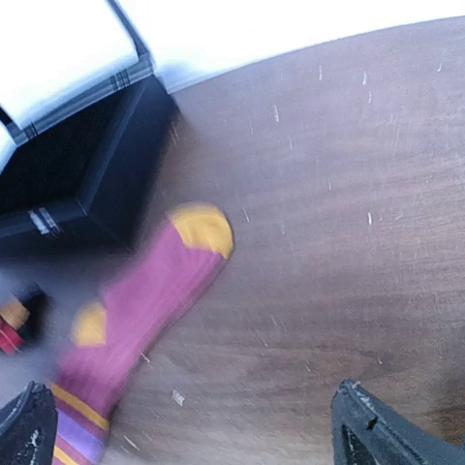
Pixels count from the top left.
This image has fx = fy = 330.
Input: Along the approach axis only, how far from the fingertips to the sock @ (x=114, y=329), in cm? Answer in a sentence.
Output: Moving straight along its axis, the tool tip reaches the level of the sock @ (x=114, y=329) after 15.8 cm.
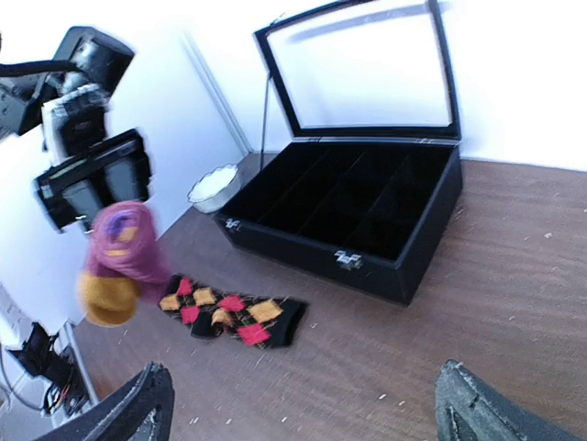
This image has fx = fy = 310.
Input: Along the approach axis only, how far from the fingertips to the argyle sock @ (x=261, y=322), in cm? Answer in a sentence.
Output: Moving straight along its axis, the tool tip reaches the level of the argyle sock @ (x=261, y=322) after 25.3 cm.
